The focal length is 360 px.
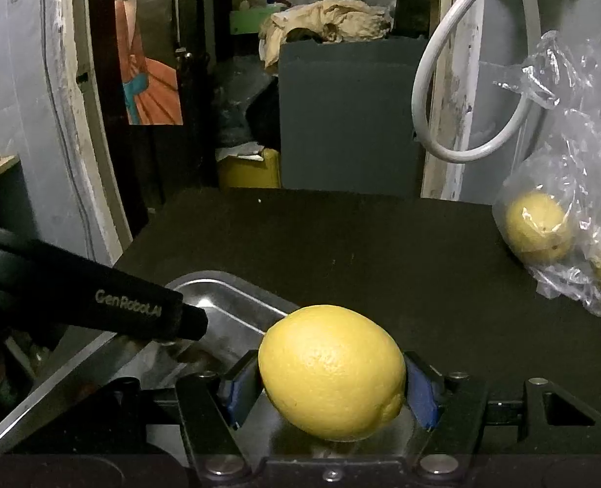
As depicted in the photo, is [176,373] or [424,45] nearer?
[176,373]

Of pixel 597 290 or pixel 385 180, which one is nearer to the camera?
pixel 597 290

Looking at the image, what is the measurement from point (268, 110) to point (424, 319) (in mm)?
1388

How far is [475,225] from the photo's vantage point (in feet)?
1.060

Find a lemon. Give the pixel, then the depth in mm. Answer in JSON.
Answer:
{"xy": [332, 371], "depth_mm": 112}

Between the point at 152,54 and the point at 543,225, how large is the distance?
5.139 ft

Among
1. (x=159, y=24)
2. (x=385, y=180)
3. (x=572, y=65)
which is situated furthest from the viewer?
(x=159, y=24)

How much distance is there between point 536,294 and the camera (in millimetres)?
241

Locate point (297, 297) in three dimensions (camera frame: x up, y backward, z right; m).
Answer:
(-0.037, -0.253, -0.002)

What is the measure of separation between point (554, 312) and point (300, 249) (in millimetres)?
210

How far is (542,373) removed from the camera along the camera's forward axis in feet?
0.596

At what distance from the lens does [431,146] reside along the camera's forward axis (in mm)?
472

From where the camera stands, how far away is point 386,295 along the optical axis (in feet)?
0.824

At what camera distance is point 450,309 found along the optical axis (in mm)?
235

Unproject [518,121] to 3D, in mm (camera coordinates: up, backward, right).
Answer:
(185, -441, 309)

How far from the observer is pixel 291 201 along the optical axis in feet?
1.206

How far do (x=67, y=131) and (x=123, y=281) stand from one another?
0.763m

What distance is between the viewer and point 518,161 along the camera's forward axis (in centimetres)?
53.4
